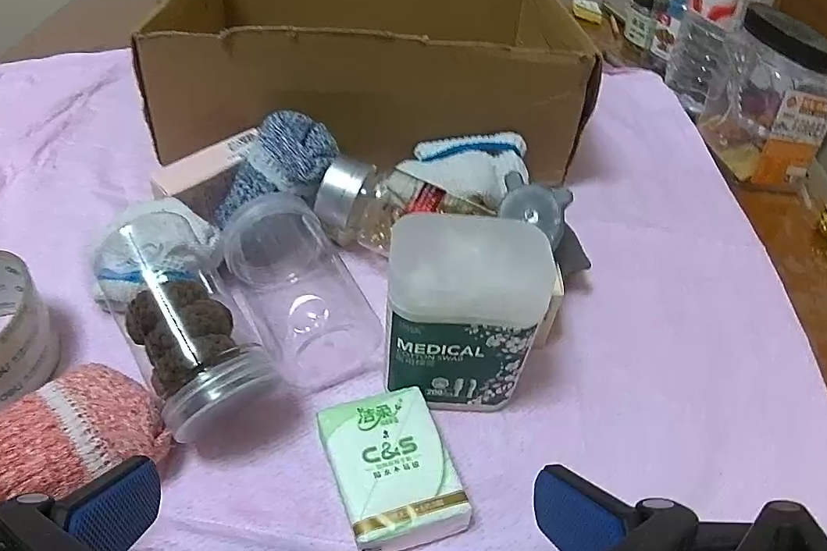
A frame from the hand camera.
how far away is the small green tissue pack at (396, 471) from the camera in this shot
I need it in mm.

Roughly 224 millimetres.

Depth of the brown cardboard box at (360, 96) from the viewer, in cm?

It's 33.8 centimetres away.

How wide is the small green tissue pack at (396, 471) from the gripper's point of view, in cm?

I'd say 4.7 centimetres.

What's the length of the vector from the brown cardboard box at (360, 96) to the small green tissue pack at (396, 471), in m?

That's roughly 0.230 metres.

